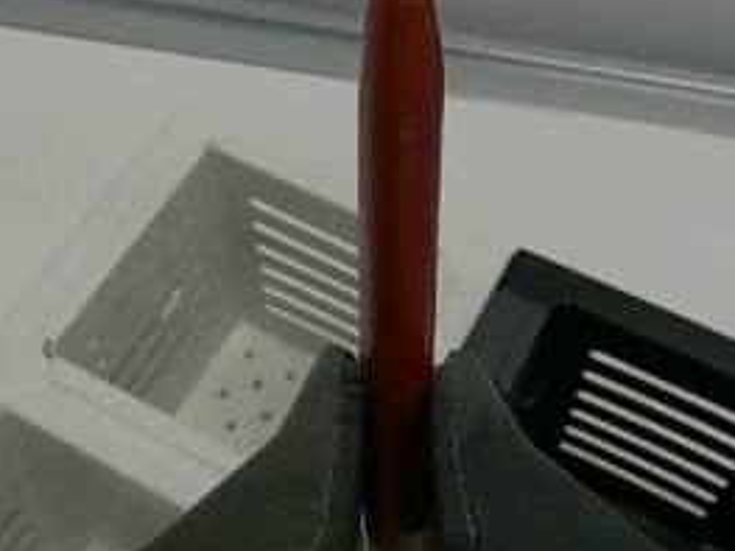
**Question:** Estimate how far from the lens the surface at [403, 135] is. In mm, please.
**Answer:** ~104 millimetres

**Question:** I'd like the distance from the camera to the surface at [331, 15]. In mm, please.
**Answer:** ~537 millimetres

**Question:** The surface at [129, 337] — depth, in mm?
**Answer:** ~322 millimetres

**Question:** Depth of the surface at [48, 457] from the viewer, in mm?
**Answer:** ~282 millimetres

**Question:** What's the camera depth reading for the surface at [504, 1], in mm?
**Answer:** ~521 millimetres

